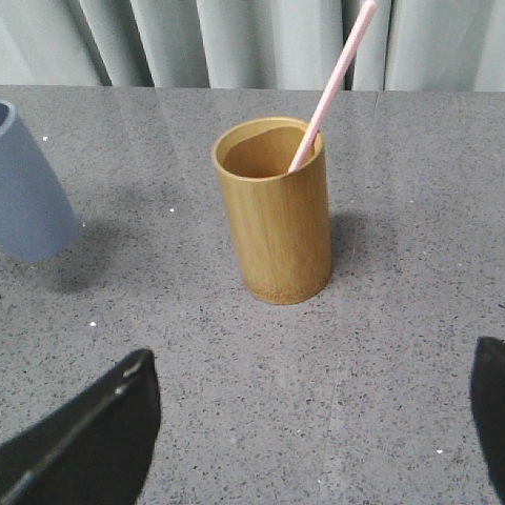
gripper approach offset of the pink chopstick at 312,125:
27.5 centimeters
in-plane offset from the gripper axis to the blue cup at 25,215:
20.6 centimeters to the left; 4.2 centimeters down
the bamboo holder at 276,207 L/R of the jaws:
left
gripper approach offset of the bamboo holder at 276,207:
23.5 centimeters
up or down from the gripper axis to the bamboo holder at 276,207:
down
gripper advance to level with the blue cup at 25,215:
25.2 centimeters
